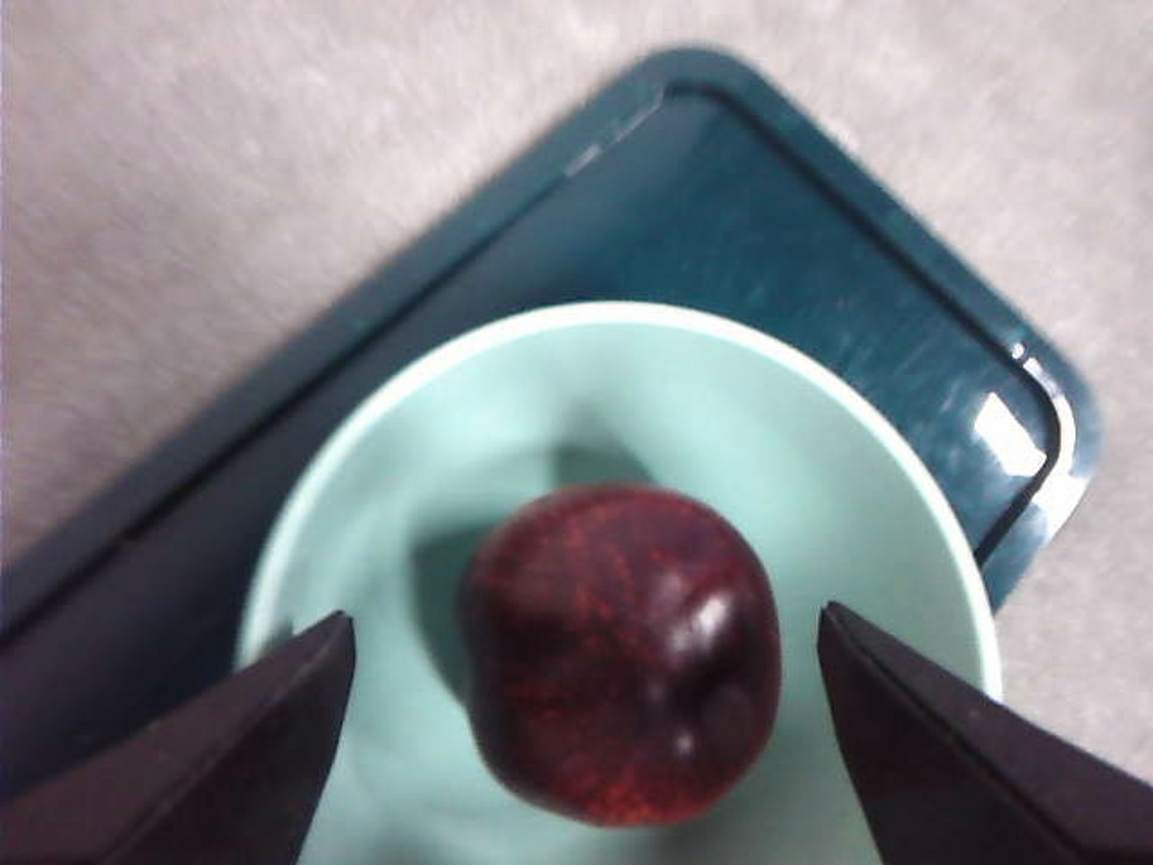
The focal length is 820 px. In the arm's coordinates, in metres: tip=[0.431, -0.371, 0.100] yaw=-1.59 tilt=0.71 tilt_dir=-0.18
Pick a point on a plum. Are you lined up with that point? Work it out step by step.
Plum: pixel (624, 655)
Spot straight below the gripper: (596, 630)
Gap right in the picture ≈ 0.004 m
Gap up in the picture ≈ -0.003 m
Picture right, in the arm's axes = (cos(yaw), sin(yaw)) = (cos(-1.59), sin(-1.59)) = (-0.019, -1.000)
Picture up, in the arm's axes = (-sin(yaw), cos(yaw)) = (1.000, -0.019)
Move = gap right × picture right + gap up × picture up = 0.004 × (-0.019, -1.000) + (-0.003) × (1.000, -0.019) = (-0.003, -0.004) m
Goal = tip + move = (0.431, -0.371) + (-0.003, -0.004) = (0.428, -0.375) m
Length of the move = √((-0.003)² + (-0.004)²) = 0.005 m
Lined up (within 0.02 m)? 0.005 < 0.02, so yes
